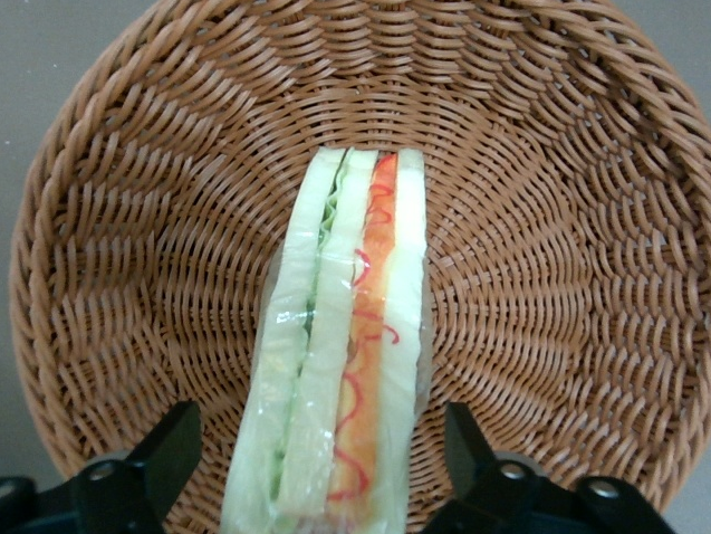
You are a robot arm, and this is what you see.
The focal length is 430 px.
- How far back from the lens is the sandwich? Round it. Write numbers in words. If it isn't there, say "unknown".
- thirteen centimetres
